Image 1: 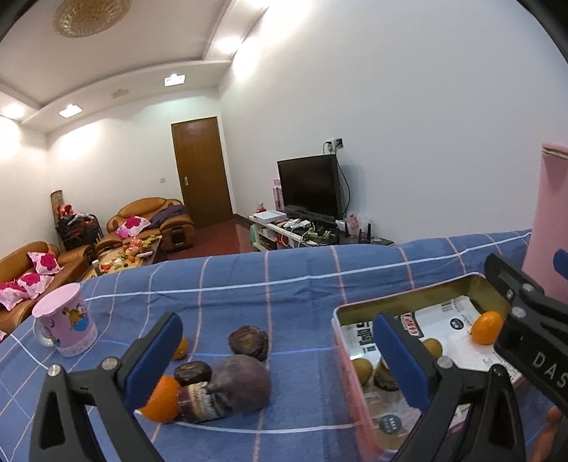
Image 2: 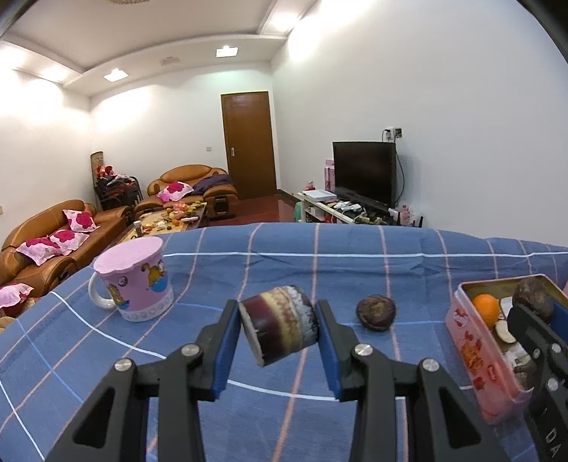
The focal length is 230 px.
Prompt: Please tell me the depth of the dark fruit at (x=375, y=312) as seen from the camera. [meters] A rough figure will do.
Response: 0.2 m

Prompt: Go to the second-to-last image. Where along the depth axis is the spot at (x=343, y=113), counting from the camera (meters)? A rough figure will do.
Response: 1.4 m

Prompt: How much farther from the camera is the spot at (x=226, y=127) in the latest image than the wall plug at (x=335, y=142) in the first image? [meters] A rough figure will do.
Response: 2.3 m

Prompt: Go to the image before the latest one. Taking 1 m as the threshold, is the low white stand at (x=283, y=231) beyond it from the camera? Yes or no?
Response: yes

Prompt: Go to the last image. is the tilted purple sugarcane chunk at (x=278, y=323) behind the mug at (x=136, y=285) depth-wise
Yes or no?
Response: no

